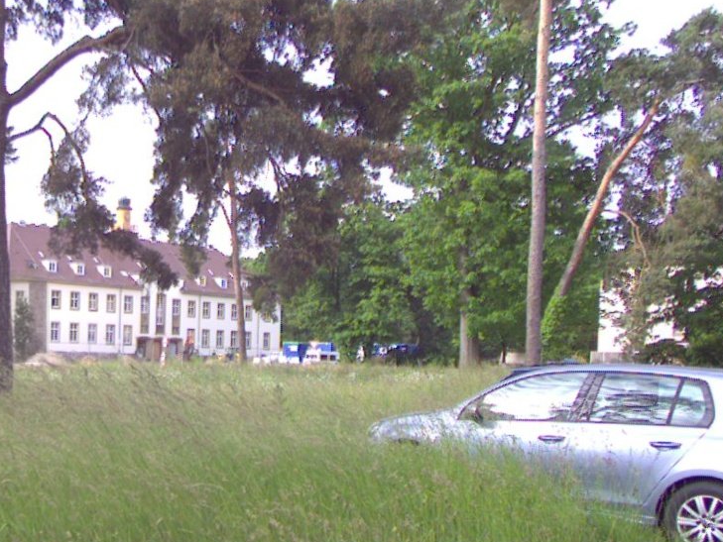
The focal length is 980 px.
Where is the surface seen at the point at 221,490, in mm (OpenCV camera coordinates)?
(-718, 1101, 5072)

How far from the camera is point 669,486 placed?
836 centimetres

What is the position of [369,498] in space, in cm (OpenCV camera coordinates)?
(5, 139, 632)

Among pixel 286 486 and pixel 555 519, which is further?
pixel 555 519

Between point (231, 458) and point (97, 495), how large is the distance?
1.18m

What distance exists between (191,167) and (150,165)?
182cm

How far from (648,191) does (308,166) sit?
4886cm

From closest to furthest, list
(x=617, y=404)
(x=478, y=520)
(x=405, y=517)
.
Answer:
1. (x=405, y=517)
2. (x=478, y=520)
3. (x=617, y=404)

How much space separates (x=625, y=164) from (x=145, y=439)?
186ft

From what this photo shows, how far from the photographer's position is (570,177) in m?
60.6

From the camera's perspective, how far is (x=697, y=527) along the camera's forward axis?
8240 mm

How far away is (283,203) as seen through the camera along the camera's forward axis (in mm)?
13556

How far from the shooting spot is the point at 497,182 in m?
55.5

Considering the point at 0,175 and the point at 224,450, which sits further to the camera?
the point at 0,175

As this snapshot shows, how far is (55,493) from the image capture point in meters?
4.61

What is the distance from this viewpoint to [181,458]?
207 inches

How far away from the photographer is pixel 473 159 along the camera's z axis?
5860cm

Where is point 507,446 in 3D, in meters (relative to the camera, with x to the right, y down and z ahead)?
(1.07, 1.29, 7.88)

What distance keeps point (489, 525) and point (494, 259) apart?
53.6 m

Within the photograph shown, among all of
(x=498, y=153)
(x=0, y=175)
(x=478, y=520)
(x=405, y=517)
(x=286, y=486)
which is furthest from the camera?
(x=498, y=153)

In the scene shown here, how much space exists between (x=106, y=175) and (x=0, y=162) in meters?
1.61

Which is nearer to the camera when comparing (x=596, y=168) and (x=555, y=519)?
(x=555, y=519)

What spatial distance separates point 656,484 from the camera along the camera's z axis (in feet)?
27.1
